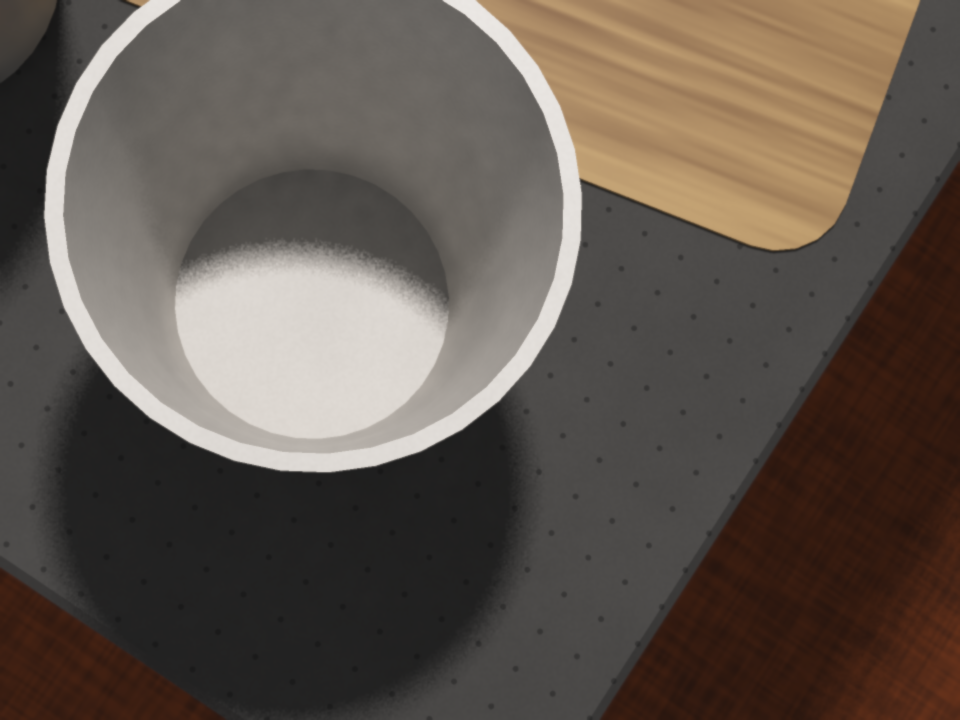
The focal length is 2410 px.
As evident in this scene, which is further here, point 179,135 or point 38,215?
point 38,215

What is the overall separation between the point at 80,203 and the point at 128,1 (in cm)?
10.7

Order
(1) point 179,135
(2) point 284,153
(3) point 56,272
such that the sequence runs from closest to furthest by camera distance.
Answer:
1. (3) point 56,272
2. (1) point 179,135
3. (2) point 284,153

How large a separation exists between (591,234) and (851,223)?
5.5 cm

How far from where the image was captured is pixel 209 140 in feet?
1.506

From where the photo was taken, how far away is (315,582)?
1.596 feet

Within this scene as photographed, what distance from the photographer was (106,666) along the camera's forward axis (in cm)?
134.6

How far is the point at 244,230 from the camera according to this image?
491 millimetres

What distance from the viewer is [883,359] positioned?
1.403m

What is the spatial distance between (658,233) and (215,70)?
0.113 m

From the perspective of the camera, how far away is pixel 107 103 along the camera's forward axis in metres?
0.405

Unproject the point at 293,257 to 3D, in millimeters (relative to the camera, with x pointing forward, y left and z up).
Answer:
(491, 38, 21)

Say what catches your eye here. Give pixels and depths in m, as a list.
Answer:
- cup (313, 222): 0.493 m

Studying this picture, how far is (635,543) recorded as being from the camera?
49.2 centimetres

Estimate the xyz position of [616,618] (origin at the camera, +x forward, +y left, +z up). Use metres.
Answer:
(0.490, -0.028, -0.052)

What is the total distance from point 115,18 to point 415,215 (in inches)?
2.95

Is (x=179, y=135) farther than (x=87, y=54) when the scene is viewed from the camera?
No

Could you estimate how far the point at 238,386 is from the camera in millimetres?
487
